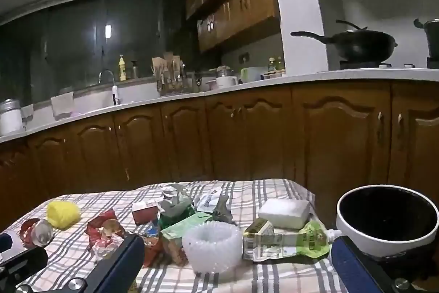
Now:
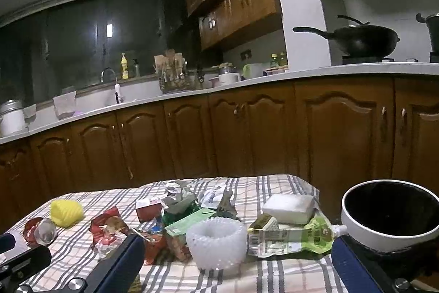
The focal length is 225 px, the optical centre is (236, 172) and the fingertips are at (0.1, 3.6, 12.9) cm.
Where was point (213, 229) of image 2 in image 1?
[209, 233]
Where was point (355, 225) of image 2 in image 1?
[350, 230]
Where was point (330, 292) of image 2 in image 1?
out of view
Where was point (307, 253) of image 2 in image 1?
[302, 257]
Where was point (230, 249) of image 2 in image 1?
[226, 253]
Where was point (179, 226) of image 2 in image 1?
[175, 229]
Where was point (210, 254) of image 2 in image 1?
[206, 258]
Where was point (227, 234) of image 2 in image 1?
[223, 238]
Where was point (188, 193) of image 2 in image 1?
[185, 197]
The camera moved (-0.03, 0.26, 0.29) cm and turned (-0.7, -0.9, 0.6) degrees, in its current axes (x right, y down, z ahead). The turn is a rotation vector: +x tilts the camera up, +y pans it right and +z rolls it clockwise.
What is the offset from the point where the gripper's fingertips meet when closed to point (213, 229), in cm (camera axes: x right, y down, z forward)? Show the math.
In image 1: (209, 233)
Lens distortion: small
Without the rotation = (209, 233) rotated by (0.7, 0.9, -0.6) degrees = (213, 230)
Disparity in y = 230 - 229 = 1 px, too small to triangulate
Estimated depth ≈ 30.0 cm
Right of the camera ≈ -3.2 cm
Down from the camera ≈ 7.8 cm
From the fingertips = (right, down, depth) - fingertips = (-3.2, 7.8, 30.0) - (0.1, 3.6, 12.9) = (-3.3, 4.2, 17.1) cm
Would the fingertips close on that exact spot? no
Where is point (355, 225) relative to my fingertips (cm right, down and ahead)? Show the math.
In image 1: (350, 230)
Lens distortion: too large to triangulate
Estimated depth ≈ 29.3 cm
Right of the camera ≈ 17.5 cm
Down from the camera ≈ 7.8 cm
From the fingertips = (right, down, depth) - fingertips = (17.5, 7.8, 29.3) - (0.1, 3.6, 12.9) = (17.4, 4.2, 16.4) cm
Would the fingertips close on that exact spot? no
